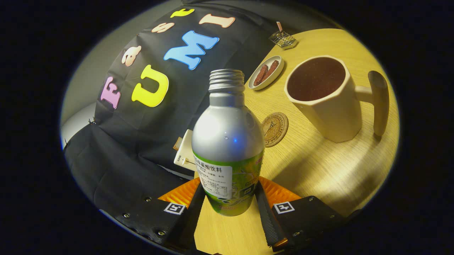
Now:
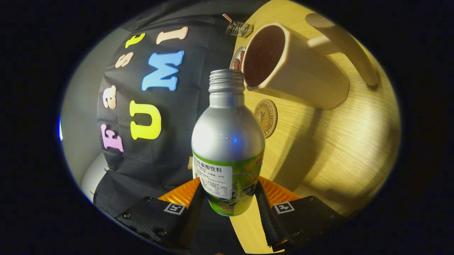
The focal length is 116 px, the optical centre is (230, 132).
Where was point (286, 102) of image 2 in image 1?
[299, 123]
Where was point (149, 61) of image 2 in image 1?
[183, 35]
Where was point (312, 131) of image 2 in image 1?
[313, 154]
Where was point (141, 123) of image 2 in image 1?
[146, 88]
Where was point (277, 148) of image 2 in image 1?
[274, 159]
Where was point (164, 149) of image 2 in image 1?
[156, 121]
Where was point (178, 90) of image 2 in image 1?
[196, 71]
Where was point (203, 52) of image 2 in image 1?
[239, 45]
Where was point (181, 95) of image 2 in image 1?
[195, 77]
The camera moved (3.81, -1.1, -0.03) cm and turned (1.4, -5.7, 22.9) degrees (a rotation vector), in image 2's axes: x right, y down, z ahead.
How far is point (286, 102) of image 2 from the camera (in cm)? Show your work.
Same point in image 1: (299, 123)
Lens distortion: too large to triangulate
Depth: about 19.1 cm
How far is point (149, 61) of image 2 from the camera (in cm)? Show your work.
Same point in image 1: (183, 35)
Lens distortion: too large to triangulate
Depth: about 51.4 cm
